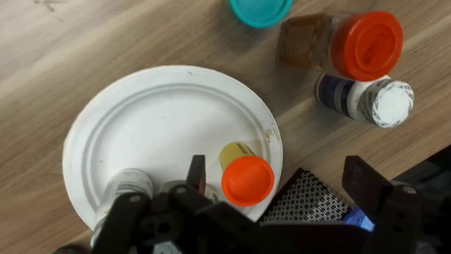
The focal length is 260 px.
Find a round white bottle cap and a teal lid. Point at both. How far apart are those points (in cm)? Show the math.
Round white bottle cap: at (385, 103), depth ~ 21.1 cm
Teal lid: at (260, 13), depth ~ 19.9 cm
Offset in the image plane ~ 12.4 cm
Depth offset = 21.1 - 19.9 = 1.2 cm
Total distance = sqrt(offset in the image plane**2 + depth offset**2) = sqrt(12.4**2 + 1.2**2) = 12.5 cm
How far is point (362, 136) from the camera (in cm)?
32.2
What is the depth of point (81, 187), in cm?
24.9
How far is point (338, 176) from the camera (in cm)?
33.5
